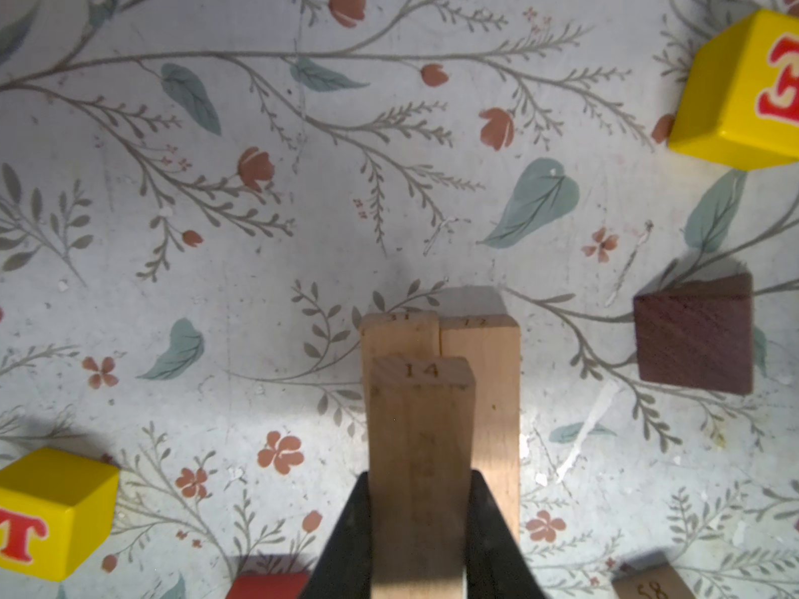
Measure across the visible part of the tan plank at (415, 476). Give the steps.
Real span ≈ 2.4 cm
Opposite edges: (369, 476), (470, 478)
Span in the image = √((470 − 369)² + (478 − 476)²) = 101 px
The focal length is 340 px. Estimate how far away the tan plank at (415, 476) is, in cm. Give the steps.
Depth = focal length × real span / span in the image = 340 × 2.4 / 101 = 8.1 cm
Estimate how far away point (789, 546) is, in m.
0.134
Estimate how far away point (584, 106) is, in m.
0.106
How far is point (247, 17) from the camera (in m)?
0.101
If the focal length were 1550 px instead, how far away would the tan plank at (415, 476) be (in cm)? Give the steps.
Depth = focal length × real span / span in the image = 1550 × 2.4 / 101 = 36.8 cm
